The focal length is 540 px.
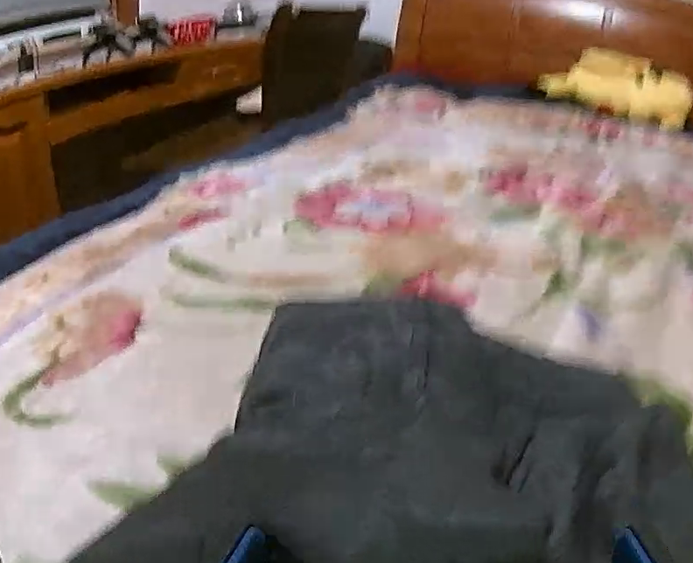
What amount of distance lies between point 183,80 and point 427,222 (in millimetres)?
1271

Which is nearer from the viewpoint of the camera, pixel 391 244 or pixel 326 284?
pixel 326 284

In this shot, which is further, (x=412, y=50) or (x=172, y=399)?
(x=412, y=50)

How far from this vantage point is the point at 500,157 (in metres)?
0.988

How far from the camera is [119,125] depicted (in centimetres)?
148.4

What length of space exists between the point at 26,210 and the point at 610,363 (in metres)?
1.329

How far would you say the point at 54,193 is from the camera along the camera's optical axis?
4.162 ft

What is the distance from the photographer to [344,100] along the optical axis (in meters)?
1.525

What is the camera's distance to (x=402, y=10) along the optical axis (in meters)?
1.793

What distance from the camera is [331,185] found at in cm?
78.4

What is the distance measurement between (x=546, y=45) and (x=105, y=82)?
4.405ft

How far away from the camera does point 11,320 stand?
1.520 ft

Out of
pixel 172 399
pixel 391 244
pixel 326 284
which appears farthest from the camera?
pixel 391 244

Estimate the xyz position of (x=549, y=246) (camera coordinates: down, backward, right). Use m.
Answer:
(-0.045, -0.579, 0.224)

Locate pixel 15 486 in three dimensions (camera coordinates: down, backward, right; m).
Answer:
(0.112, -0.275, -0.213)

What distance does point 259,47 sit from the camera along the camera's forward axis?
1835 millimetres

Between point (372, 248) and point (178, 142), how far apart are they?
1.176 m

